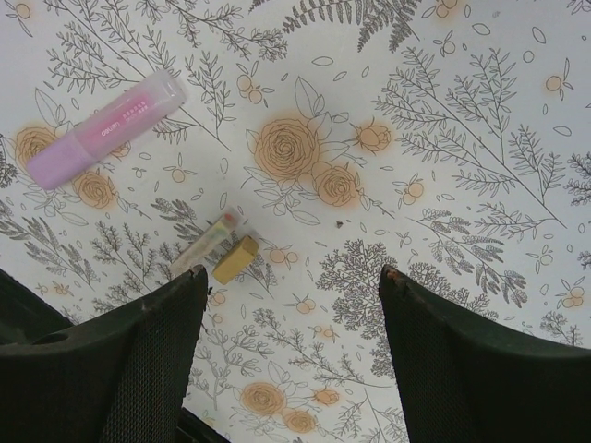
Under 13 centimetres from the camera, the surface at (77, 368)?
Answer: Yes.
Give me the range from the camera to the surface at (271, 317). [cm] Digits only.
Answer: 28.6
Is the surface at (212, 274) more than 10 centimetres from where the picture was taken?
Answer: Yes.
